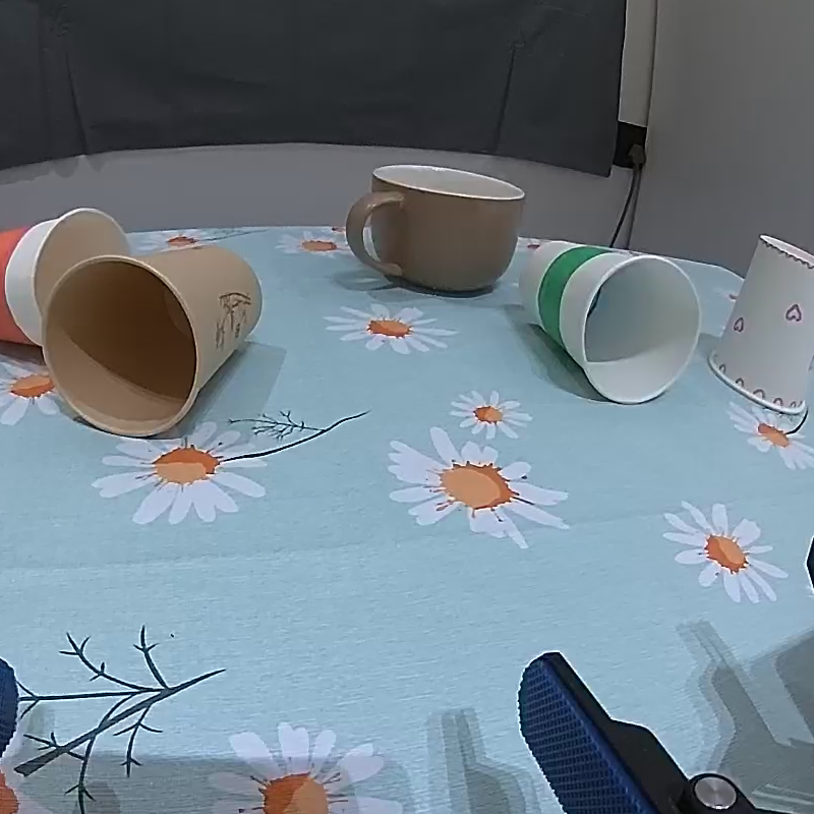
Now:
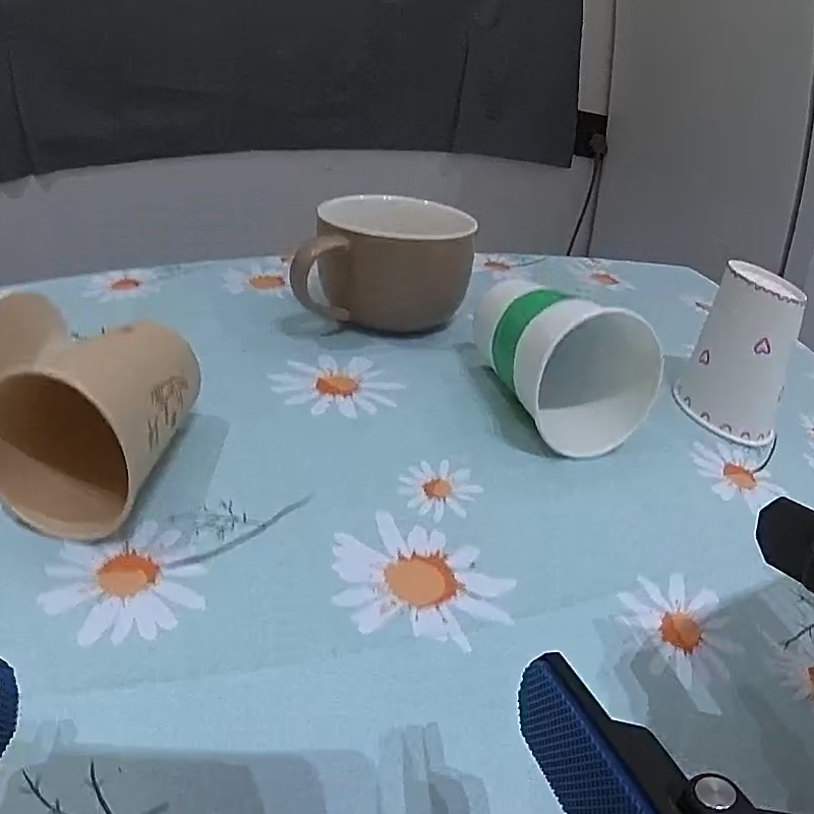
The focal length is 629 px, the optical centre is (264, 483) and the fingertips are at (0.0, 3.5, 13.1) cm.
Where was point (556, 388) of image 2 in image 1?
[599, 337]
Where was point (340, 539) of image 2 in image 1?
[396, 447]
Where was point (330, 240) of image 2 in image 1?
[385, 196]
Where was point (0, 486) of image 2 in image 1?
[61, 386]
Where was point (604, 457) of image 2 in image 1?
[646, 403]
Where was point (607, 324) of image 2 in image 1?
[647, 271]
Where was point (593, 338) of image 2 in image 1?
[634, 286]
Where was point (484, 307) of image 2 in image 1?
[530, 267]
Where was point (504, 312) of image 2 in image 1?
[549, 267]
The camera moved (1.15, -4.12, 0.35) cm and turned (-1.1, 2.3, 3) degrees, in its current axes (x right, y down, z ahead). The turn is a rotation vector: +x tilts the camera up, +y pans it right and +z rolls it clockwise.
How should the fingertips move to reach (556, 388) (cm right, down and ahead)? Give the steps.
Same point in image 1: (599, 337)
Lens distortion: too large to triangulate
Depth by eye: about 30.1 cm
Right of the camera: about 15.3 cm
Down from the camera: about -5.0 cm
Offset = (right, down, depth) - fingertips = (15.3, -5.0, 30.1) - (0.0, 3.5, 13.1) = (15.3, -8.5, 17.0) cm
Is that point where the fingertips would close? no
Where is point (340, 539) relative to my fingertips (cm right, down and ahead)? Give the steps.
Same point in image 1: (396, 447)
Lens distortion: small
With the camera's turn undone = (396, 447) rotated by (1.1, -2.3, -3) degrees = (368, 429)
Disparity in y = 429 - 539 = -110 px
Pixels from centre = 429 - 483 = -54 px
Depth = (focal length * move down - pixels from centre * move ahead) / disparity = (629 * (-4.12) - (-54) * 0.35) / (-110) = (-2591.48 - (-18.9)) / (-110) = -2572.58 / (-110) = 23.4 cm
Right of the camera = (x - centre x) * depth / focal length = (340 - 264) * 23.4 / 629 = 2.8 cm
Down from the camera = (y - centre y) * depth / focal length = (539 - 483) * 23.4 / 629 = 2.1 cm
Offset = (right, down, depth) - fingertips = (2.8, 2.1, 23.4) - (0.0, 3.5, 13.1) = (2.8, -1.4, 10.3) cm
Is that point where the fingertips would close? no
